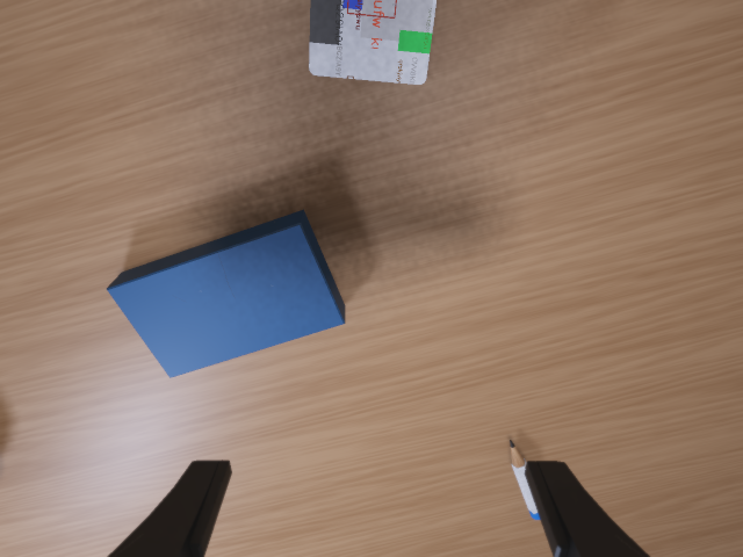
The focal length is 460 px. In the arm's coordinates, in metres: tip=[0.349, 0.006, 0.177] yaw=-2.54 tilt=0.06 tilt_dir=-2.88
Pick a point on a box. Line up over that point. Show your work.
Box: at (231, 295)
Spot straight below the gripper: (359, 224)
Gap right in the image ≈ -0.068 m
Gap up in the image ≈ -0.030 m
Image right, in the arm's axes = (cos(yaw), sin(yaw)) = (cos(-2.54), sin(-2.54)) = (-0.824, -0.566)
Image up, in the arm's axes = (-sin(yaw), cos(yaw)) = (0.566, -0.824)
Move = gap right × image right + gap up × image up = -0.068 × (-0.824, -0.566) + (-0.030) × (0.566, -0.824) = (0.039, 0.063) m
Target = tip + move = (0.349, 0.006) + (0.039, 0.063) = (0.388, 0.069) m
Length of the move = √(0.039² + 0.063²) = 0.074 m
Already lined up (within 0.02 m)? 0.074 ≥ 0.02, so no
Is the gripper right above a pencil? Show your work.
Pencil: at (519, 475)
Spot straight below the gripper: (359, 224)
Gap right in the image ≈ 0.113 m
Gap up in the image ≈ -0.192 m
Image right, in the arm's axes = (cos(yaw), sin(yaw)) = (cos(-2.54), sin(-2.54)) = (-0.824, -0.566)
Image up, in the arm's axes = (-sin(yaw), cos(yaw)) = (0.566, -0.824)
Move = gap right × image right + gap up × image up = 0.113 × (-0.824, -0.566) + (-0.192) × (0.566, -0.824) = (-0.202, 0.094) m
Target = tip + move = (0.349, 0.006) + (-0.202, 0.094) = (0.147, 0.100) m
Length of the move = √((-0.202)² + 0.094²) = 0.223 m
Lined up (within 0.02 m)? 0.223 ≥ 0.02, so no
